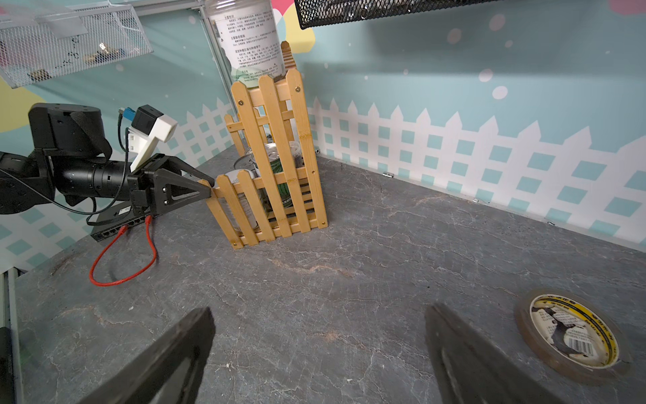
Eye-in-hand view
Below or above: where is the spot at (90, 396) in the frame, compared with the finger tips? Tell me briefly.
In the frame, the spot at (90, 396) is below the finger tips.
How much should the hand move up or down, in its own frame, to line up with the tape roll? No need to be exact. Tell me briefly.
Offset is 19 cm down.
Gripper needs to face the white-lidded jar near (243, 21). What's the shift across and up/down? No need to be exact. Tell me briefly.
10 cm left and 14 cm up.
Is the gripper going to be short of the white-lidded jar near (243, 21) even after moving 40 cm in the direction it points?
No.
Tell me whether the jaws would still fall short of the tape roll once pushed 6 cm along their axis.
Yes.
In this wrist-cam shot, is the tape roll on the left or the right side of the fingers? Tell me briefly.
Should be right.
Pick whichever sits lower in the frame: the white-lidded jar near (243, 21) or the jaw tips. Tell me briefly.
The jaw tips are lower in the frame.
